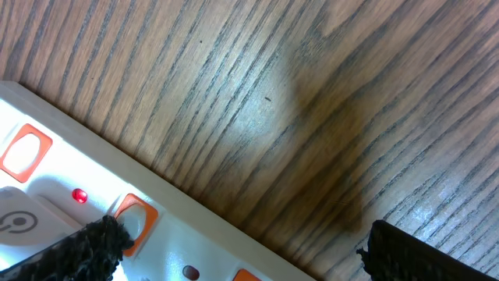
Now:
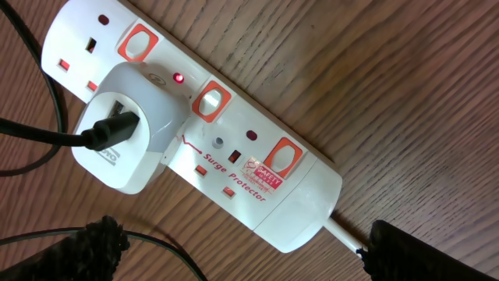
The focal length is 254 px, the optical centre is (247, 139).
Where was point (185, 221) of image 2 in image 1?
out of view
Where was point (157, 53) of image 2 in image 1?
[49, 164]
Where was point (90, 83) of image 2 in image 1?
out of view
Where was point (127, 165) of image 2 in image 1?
out of view
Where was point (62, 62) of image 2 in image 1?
out of view
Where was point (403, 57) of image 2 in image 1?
[410, 131]
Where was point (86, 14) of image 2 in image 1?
out of view
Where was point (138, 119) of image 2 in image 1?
out of view
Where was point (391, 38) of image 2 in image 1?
[387, 105]
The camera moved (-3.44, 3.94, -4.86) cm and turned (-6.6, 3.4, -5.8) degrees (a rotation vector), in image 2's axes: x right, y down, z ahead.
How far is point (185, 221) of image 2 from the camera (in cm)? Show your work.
In image 1: out of view, so can't triangulate
Estimated depth: about 20.7 cm
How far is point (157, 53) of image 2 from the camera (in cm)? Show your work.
In image 1: (49, 164)
Lens distortion: small
Corrected for the turn = (49, 164) rotated by (6.6, -3.4, 5.8) degrees = (24, 113)
Parallax in x = 24 - 157 = -133 px
Pixels from centre = 24 - 247 = -223 px
Depth = (focal length * move right - pixels from centre * move ahead) / parallax = (254 * (-3.44) - (-223) * (-4.86)) / (-133) = (-873.76 - 1083.78) / (-133) = -1957.54 / (-133) = 14.7 cm
